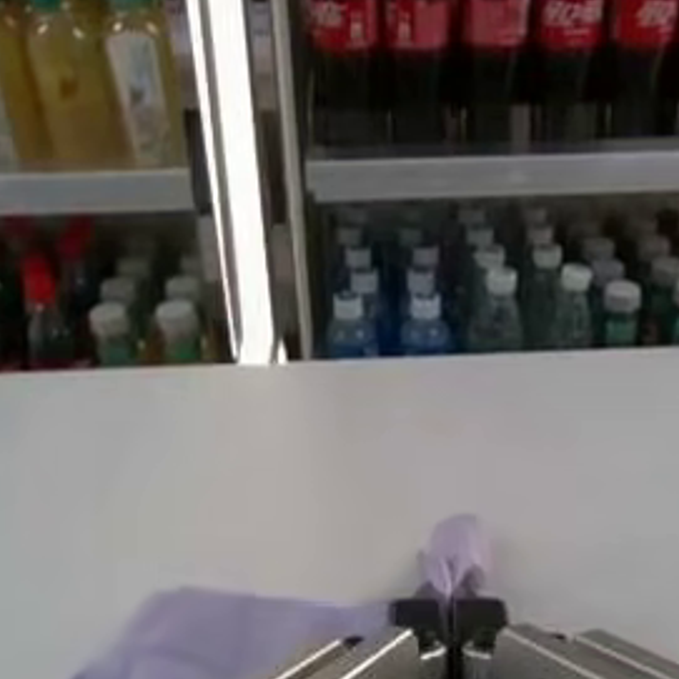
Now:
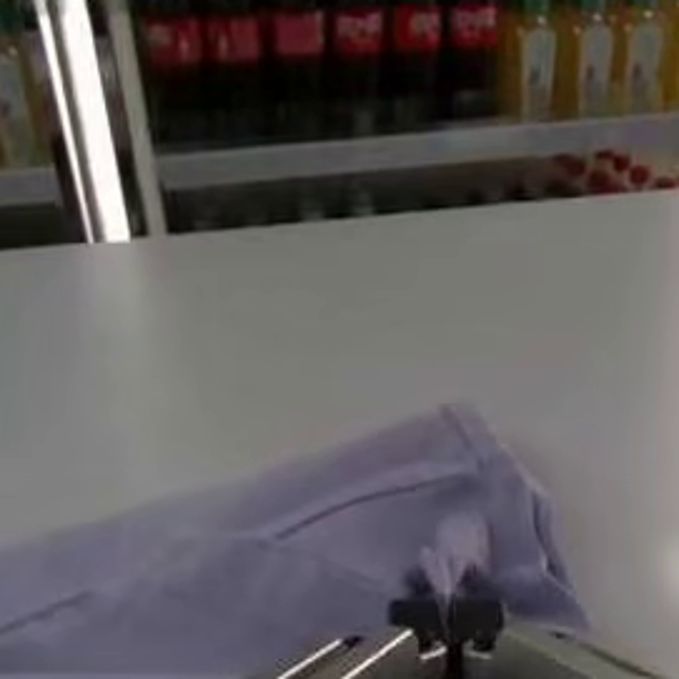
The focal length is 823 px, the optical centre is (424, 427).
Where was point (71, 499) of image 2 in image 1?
out of view
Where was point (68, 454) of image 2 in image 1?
out of view
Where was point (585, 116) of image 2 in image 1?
out of view
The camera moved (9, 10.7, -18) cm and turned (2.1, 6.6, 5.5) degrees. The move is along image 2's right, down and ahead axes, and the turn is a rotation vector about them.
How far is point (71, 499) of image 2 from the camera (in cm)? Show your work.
Same point in image 1: out of view, so can't triangulate
Estimated depth ≈ 27.3 cm
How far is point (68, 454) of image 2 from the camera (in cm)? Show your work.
Same point in image 1: out of view, so can't triangulate
Estimated depth ≈ 29.6 cm
